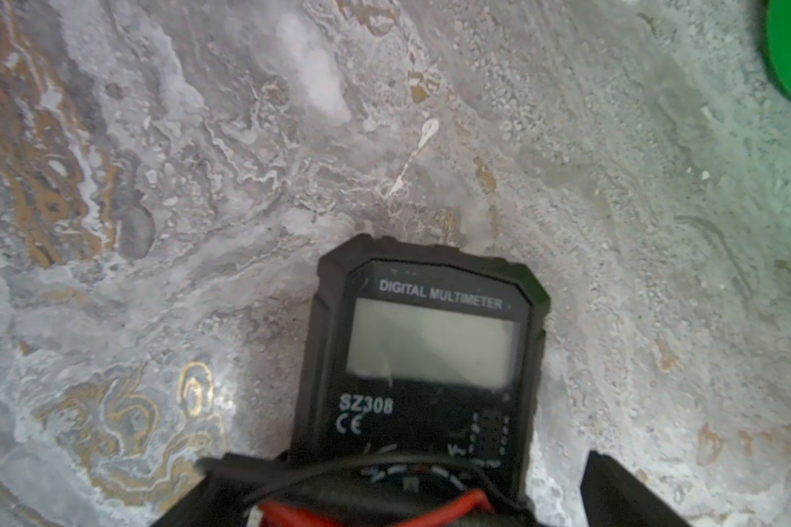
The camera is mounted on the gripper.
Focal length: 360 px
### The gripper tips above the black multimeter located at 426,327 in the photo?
No.

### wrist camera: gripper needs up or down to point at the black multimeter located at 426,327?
The gripper, to aim squarely at the black multimeter located at 426,327, must move in the image up.

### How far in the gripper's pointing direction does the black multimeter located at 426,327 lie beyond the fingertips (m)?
Looking down the gripper's axis, the fingertips are behind the black multimeter located at 426,327 by 0.012 meters.

